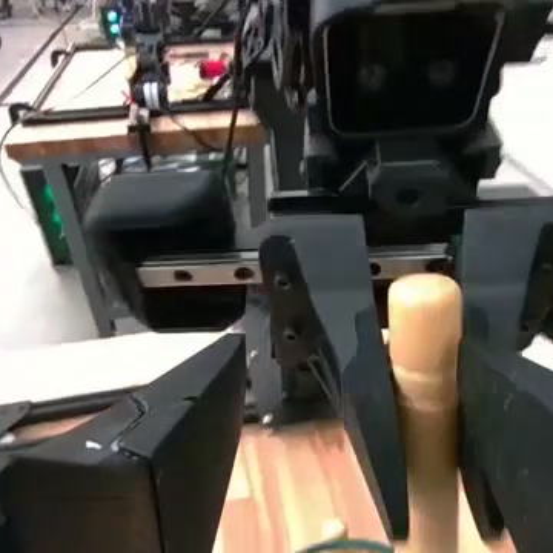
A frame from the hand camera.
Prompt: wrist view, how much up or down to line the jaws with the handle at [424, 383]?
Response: Down by 5 mm.

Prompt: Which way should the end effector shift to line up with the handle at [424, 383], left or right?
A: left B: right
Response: B

